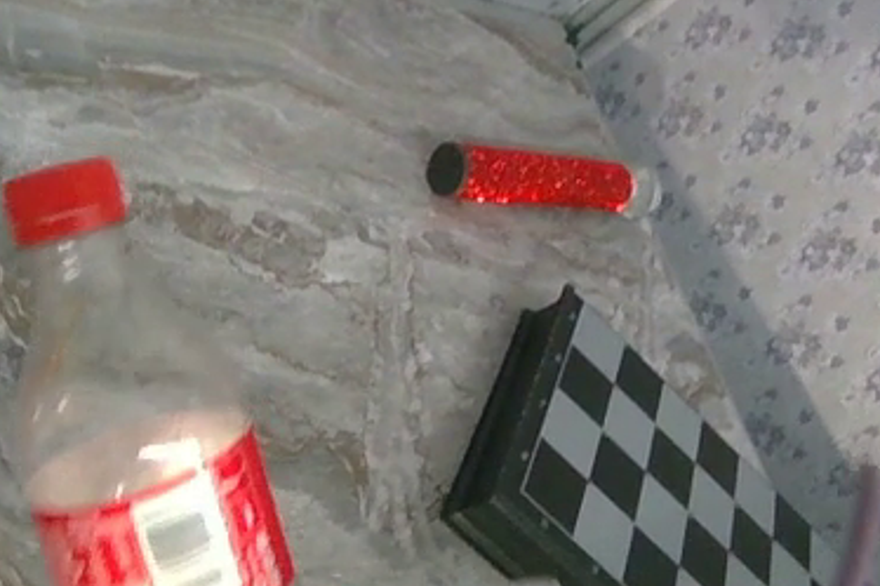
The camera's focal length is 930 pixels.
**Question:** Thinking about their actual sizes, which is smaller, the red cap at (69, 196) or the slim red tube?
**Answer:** The red cap

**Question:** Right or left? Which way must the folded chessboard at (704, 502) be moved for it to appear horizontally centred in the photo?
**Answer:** Left

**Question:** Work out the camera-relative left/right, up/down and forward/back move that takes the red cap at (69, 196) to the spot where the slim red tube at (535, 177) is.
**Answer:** 0.177 metres to the right / 0.008 metres up / 0.425 metres forward

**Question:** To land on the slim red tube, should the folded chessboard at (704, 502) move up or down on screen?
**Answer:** Up

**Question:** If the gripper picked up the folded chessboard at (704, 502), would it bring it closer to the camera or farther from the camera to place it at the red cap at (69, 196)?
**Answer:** Closer

